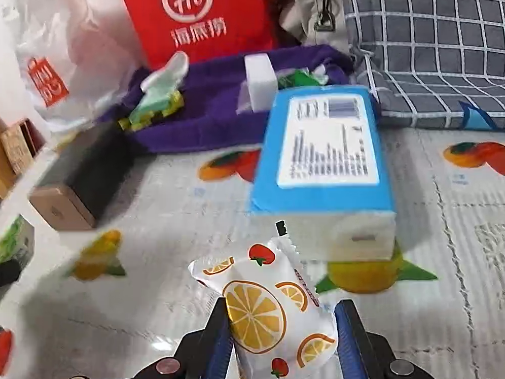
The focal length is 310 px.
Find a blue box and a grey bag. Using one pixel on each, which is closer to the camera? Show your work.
Blue box: pixel (322, 179), depth ≈ 19.2 cm
Grey bag: pixel (311, 9), depth ≈ 40.0 cm
Comparison: 19.2 < 40.0
Answer: blue box
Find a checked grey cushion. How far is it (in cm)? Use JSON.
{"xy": [429, 16], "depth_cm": 31.9}
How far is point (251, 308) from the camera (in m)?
0.116
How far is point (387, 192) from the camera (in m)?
0.180
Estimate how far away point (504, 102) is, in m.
0.277
